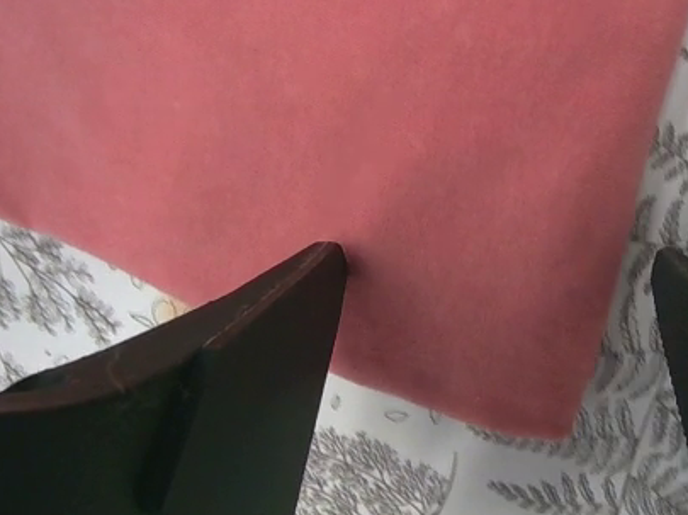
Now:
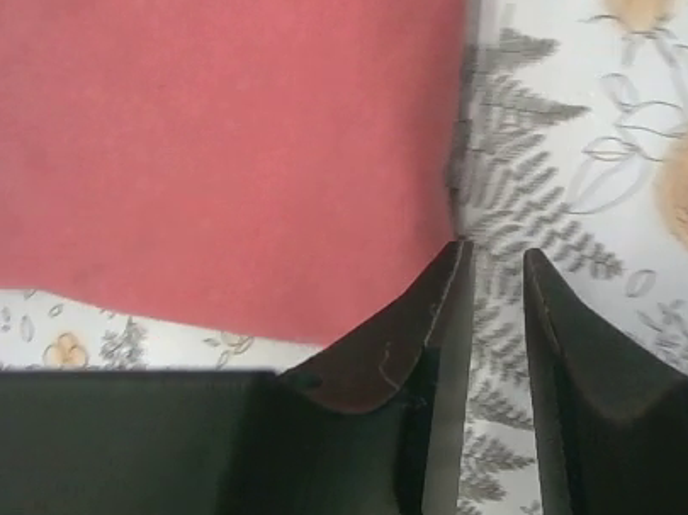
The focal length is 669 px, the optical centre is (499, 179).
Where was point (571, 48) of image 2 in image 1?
out of view
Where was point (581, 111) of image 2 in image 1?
out of view
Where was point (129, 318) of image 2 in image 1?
hidden
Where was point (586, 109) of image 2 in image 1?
out of view
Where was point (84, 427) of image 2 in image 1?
on the gripper
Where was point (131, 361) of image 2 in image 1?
hidden
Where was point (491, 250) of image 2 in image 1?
out of view
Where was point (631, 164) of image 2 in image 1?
out of view
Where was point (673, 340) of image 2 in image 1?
out of view
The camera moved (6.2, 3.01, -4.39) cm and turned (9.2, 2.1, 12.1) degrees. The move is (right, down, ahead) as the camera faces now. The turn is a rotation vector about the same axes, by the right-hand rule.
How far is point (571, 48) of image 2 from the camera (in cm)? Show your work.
Same point in image 1: out of view, so can't triangulate
Depth ~ 17.9 cm
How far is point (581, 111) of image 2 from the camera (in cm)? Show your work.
Same point in image 1: out of view, so can't triangulate
Depth ~ 18.0 cm
